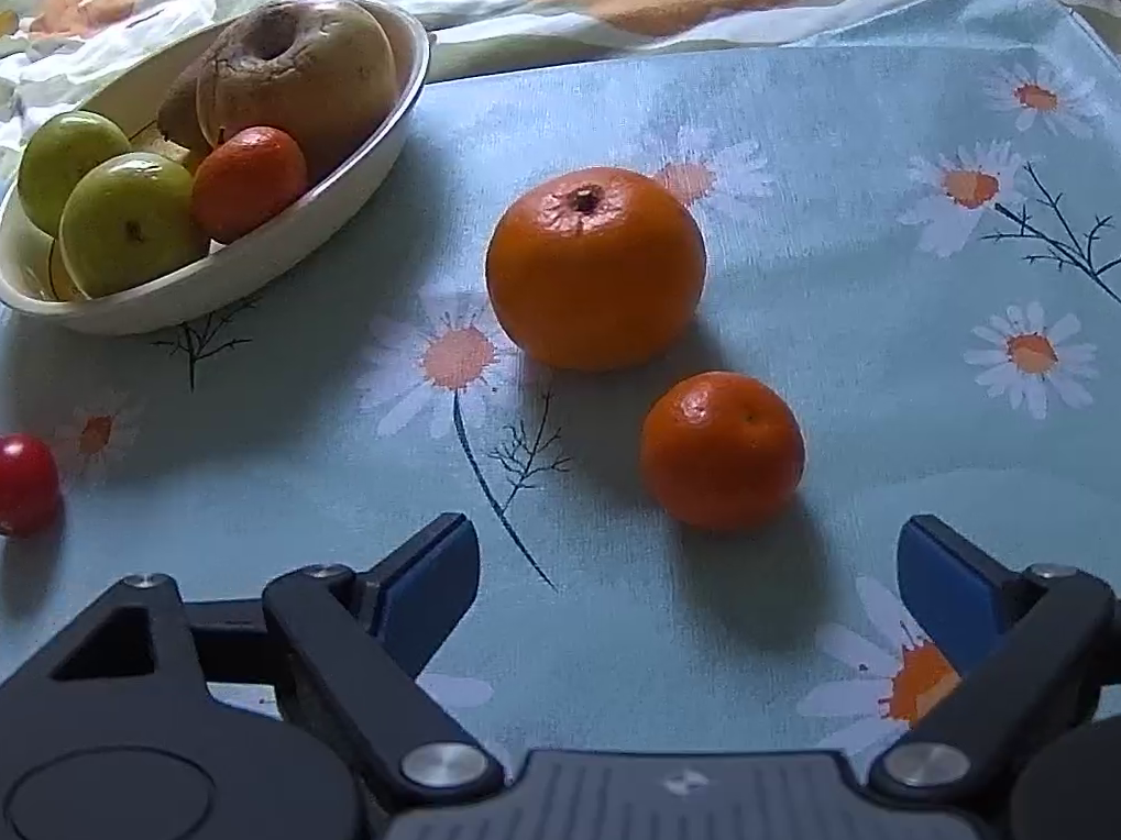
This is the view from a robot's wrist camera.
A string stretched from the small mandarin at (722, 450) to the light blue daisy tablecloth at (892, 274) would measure 3.8 inches.
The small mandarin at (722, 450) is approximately 1.4 inches in width.
